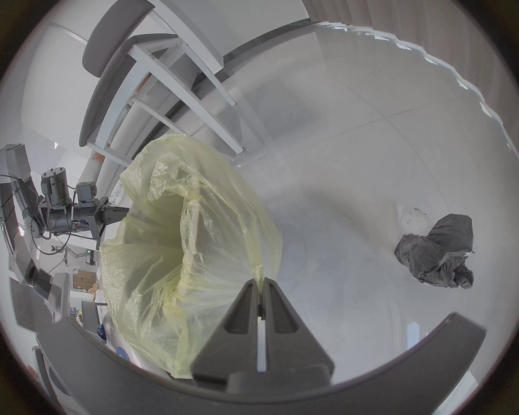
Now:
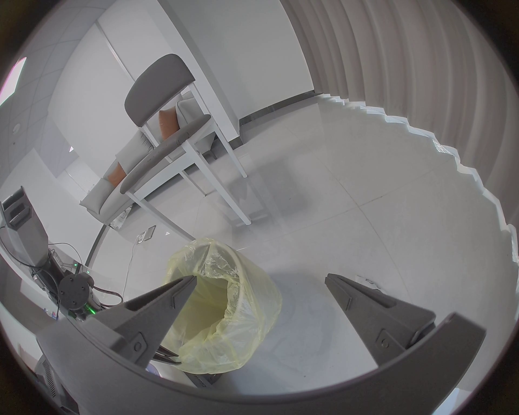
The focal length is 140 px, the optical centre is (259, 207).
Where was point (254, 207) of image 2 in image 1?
[245, 136]
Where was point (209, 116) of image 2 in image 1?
[175, 36]
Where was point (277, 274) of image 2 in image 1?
[281, 208]
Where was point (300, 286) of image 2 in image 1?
[315, 222]
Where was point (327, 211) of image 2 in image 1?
[343, 122]
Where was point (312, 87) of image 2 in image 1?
[307, 16]
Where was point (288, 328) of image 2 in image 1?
[301, 285]
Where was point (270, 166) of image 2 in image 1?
[262, 88]
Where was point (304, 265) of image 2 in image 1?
[319, 193]
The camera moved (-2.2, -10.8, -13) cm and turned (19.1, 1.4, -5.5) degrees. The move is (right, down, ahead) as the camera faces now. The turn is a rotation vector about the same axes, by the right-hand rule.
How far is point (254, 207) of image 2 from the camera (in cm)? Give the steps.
In image 1: (245, 136)
Lens distortion: too large to triangulate
Depth by eye ≈ 67.8 cm
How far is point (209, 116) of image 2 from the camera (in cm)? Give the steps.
In image 1: (175, 36)
Lens distortion: too large to triangulate
Depth by eye ≈ 54.3 cm
